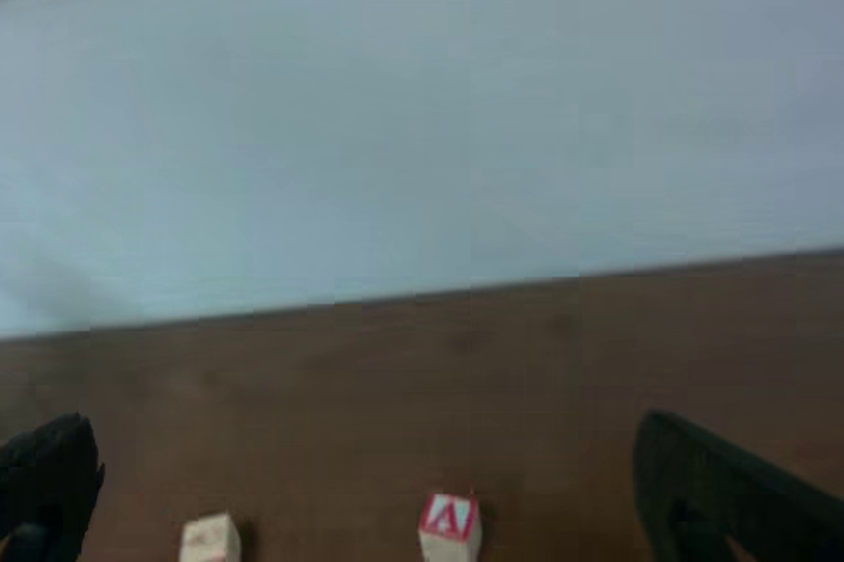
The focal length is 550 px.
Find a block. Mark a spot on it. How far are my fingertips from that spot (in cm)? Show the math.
Where the fingertips would meet: at (355, 456), depth ≈ 9.5 cm
Block: at (450, 527), depth ≈ 30.9 cm
Ahead = object depth - fingertip depth = 30.9 - 9.5 = 21.4 cm
Right of the fingertips ≈ 5.3 cm
Down from the fingertips ≈ 11.9 cm
Distance = √(ahead² + right² + down²) = √(21.4² + 5.3² + 11.9²) = 25.1 cm
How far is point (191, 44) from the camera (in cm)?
45.0
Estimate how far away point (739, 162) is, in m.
0.453
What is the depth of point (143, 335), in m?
0.594
